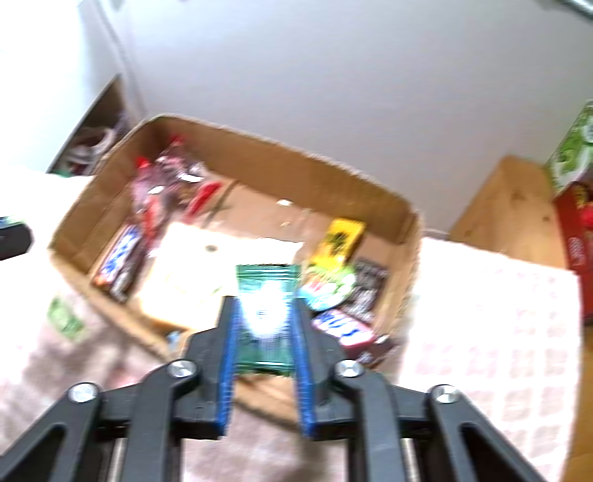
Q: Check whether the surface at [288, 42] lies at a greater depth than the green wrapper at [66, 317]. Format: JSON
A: {"estimate": true}
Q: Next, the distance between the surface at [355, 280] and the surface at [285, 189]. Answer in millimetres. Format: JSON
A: {"estimate_mm": 101}
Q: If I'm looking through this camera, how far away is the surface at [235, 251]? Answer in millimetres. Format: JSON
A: {"estimate_mm": 231}
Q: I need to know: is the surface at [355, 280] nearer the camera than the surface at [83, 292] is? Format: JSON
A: {"estimate": false}
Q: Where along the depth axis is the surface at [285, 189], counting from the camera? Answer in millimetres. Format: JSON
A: {"estimate_mm": 280}
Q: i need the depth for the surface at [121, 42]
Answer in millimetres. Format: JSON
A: {"estimate_mm": 548}
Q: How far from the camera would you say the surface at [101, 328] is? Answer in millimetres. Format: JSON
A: {"estimate_mm": 240}
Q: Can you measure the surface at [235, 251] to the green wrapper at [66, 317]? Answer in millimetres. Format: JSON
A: {"estimate_mm": 179}
